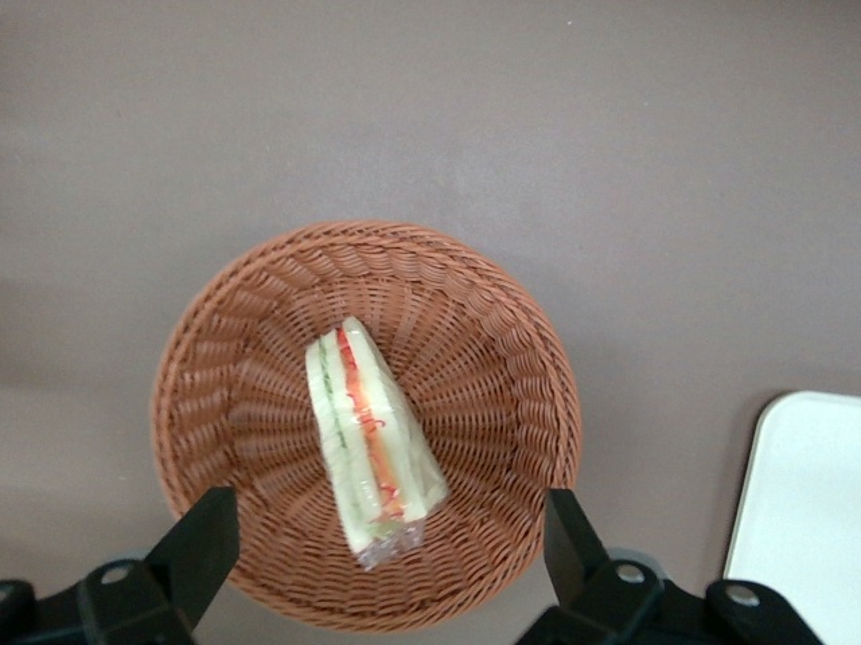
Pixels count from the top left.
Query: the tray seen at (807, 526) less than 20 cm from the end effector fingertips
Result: no
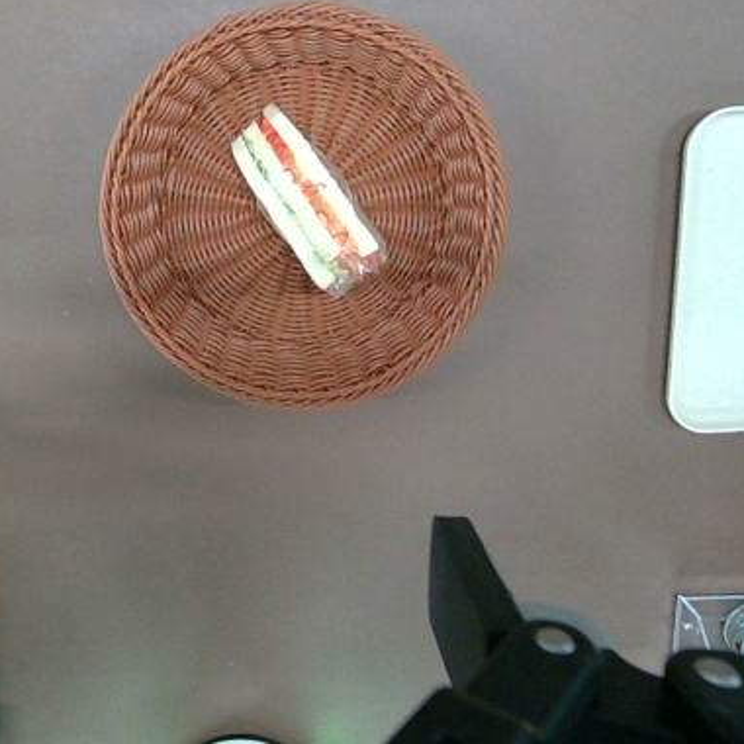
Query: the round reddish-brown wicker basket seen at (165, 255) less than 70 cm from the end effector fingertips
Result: yes
